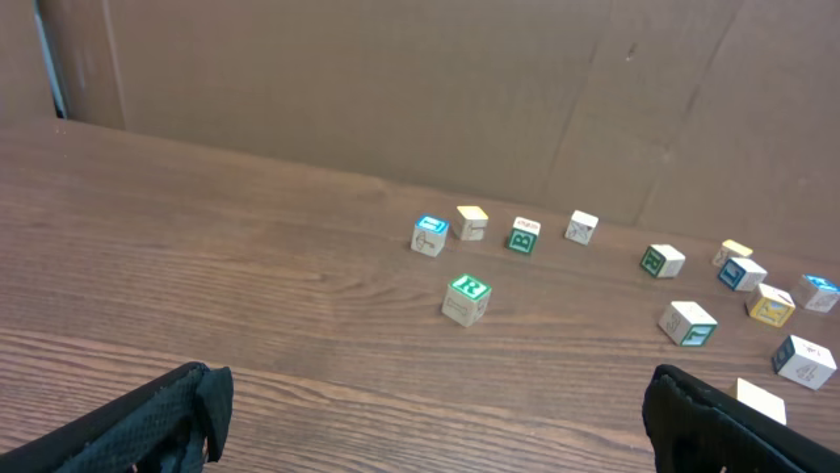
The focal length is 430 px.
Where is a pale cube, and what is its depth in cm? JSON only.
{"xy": [803, 361], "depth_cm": 37.2}
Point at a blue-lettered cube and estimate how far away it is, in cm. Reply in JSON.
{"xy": [429, 227], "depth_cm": 45.0}
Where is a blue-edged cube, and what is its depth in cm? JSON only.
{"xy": [742, 275], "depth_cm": 49.6}
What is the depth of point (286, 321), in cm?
34.1
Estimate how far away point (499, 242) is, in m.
0.514
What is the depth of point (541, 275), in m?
0.466
